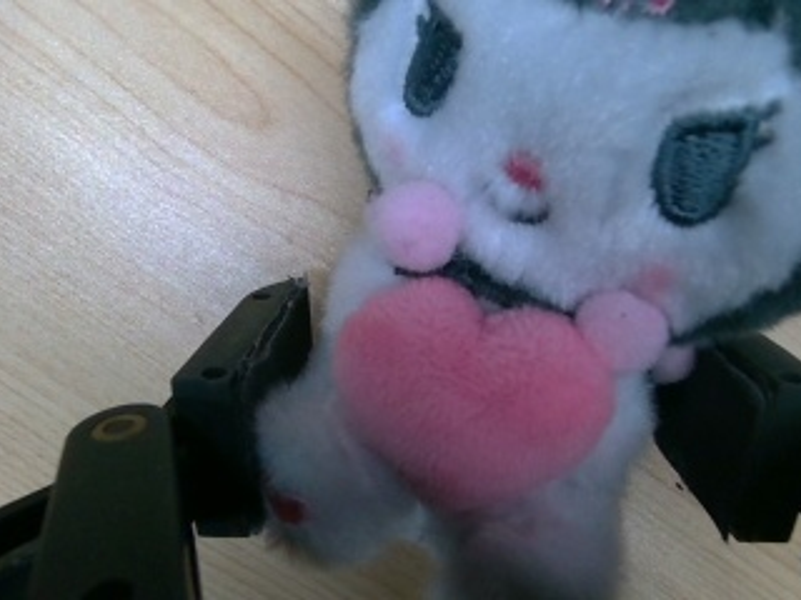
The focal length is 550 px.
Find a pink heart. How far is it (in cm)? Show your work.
Location: (471, 388)
Endpoints: (381, 296), (560, 474)
Span in pixels = √((560 - 381)² + (474 - 296)²) = 252 px
True span ≈ 2.8 cm
Distance from the camera = focal length · true span / span in pixels = 550 · 2.8 / 252 = 6.1 cm
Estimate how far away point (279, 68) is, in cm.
9.9
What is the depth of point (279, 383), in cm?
7.6
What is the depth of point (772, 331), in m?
0.105
